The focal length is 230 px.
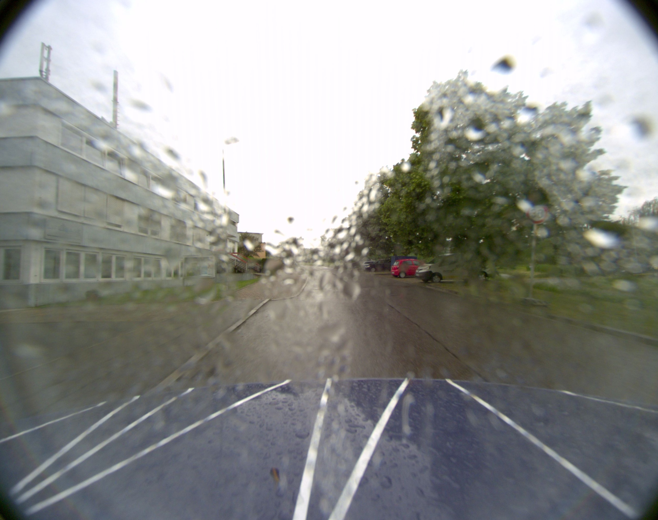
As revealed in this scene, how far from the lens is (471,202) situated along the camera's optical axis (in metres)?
9.19

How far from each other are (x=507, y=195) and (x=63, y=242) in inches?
757

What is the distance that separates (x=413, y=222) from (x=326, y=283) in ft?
27.0

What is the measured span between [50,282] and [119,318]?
7157 mm

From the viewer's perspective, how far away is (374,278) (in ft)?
68.5

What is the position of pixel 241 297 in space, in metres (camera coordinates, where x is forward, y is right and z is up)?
(10.94, -4.20, -1.63)

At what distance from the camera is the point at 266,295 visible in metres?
11.5

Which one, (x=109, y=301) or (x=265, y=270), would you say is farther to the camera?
(x=265, y=270)

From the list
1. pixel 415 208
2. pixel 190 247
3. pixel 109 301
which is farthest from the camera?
pixel 190 247

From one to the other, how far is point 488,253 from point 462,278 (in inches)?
188

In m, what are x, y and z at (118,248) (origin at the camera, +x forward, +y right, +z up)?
(13.89, -12.70, 0.87)

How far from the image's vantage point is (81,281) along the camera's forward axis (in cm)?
1193

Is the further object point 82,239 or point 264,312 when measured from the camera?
point 82,239

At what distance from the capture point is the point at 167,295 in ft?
41.6

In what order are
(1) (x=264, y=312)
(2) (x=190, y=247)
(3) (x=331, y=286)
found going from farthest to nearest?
(2) (x=190, y=247), (3) (x=331, y=286), (1) (x=264, y=312)

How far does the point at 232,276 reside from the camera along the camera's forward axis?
80.8ft

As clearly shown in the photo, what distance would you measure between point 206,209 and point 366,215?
1679 centimetres

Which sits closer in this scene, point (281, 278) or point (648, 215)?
point (281, 278)

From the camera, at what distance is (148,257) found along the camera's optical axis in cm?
1637

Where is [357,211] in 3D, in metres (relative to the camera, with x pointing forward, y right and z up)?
(23.26, 2.73, 5.16)

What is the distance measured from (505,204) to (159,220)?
21.3m

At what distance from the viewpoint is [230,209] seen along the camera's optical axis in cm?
3005

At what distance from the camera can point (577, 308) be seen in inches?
277
